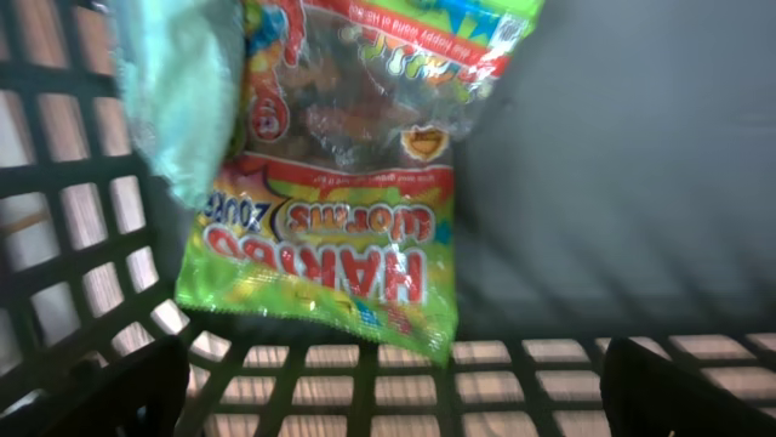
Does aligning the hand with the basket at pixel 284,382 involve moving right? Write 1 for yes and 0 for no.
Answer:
0
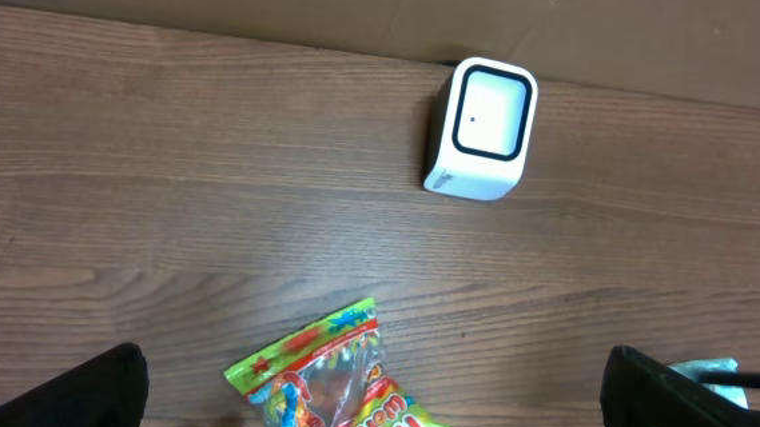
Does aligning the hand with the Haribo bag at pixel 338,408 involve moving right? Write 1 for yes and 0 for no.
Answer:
0
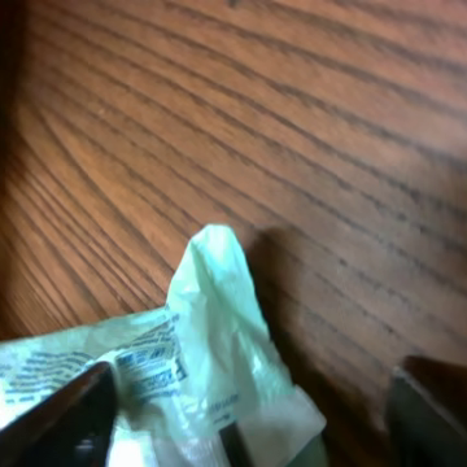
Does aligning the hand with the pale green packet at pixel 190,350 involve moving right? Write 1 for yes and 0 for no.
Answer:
0
